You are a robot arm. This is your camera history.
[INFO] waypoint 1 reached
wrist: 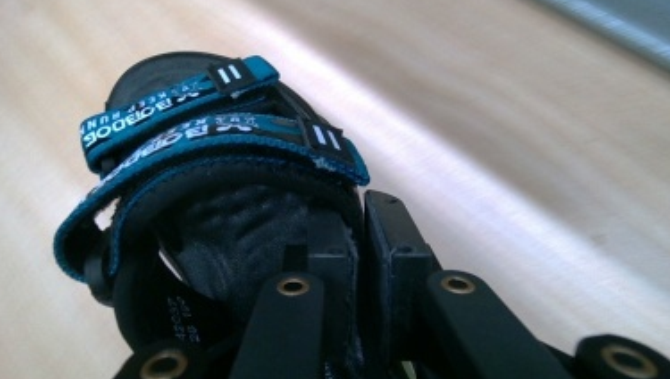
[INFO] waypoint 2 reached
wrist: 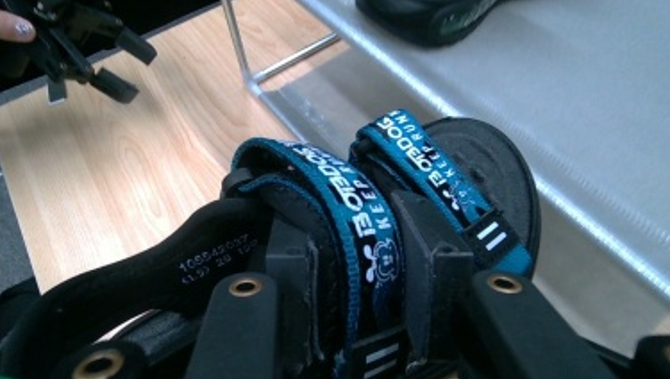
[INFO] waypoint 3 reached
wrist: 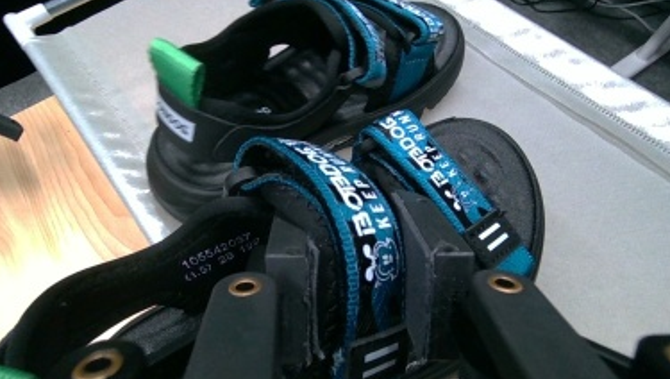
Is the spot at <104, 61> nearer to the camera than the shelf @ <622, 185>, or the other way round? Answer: The shelf @ <622, 185>.
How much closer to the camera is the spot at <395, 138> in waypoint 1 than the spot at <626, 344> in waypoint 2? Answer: 14 cm.
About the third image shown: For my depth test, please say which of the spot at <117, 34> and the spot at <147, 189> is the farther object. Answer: The spot at <117, 34>.
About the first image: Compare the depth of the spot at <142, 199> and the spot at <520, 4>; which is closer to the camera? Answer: The spot at <142, 199>.
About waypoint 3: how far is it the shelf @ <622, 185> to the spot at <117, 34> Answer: 33 cm.
